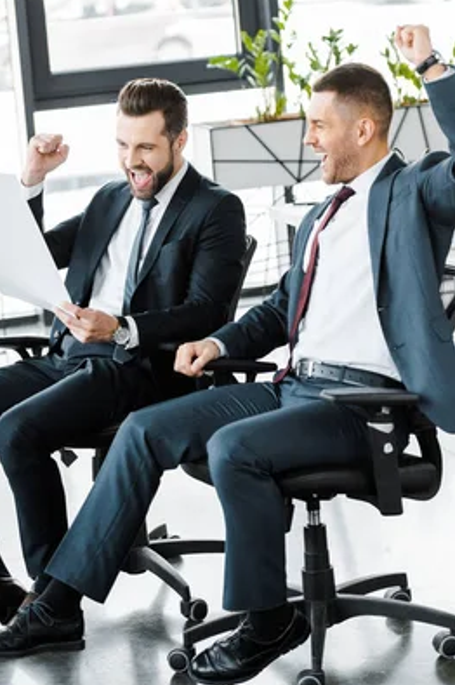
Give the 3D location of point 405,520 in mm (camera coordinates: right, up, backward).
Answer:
(477, -476, -6394)

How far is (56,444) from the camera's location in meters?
5.35

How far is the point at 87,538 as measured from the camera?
4983 millimetres

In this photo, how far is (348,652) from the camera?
5.09 m

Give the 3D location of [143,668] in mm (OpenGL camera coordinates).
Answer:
(-179, -691, -5080)

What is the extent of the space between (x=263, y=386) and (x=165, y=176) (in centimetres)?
70

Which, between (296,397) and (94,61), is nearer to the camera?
(296,397)

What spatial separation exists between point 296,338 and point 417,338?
0.47 meters

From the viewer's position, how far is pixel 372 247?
496 centimetres

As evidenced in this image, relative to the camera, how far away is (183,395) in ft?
18.0

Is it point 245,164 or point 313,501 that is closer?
point 313,501

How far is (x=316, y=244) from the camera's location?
17.1 ft

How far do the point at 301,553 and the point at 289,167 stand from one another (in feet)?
14.6

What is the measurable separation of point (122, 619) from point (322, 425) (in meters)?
0.97

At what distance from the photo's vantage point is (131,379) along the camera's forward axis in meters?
5.51

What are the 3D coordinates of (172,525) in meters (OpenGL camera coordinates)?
(-0.15, -0.50, -6.52)

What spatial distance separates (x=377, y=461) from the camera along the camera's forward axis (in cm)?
469

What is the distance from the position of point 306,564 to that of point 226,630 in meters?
0.25

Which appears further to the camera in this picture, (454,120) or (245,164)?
(245,164)

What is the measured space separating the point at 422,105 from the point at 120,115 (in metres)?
5.01

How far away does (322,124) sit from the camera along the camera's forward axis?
16.8 ft
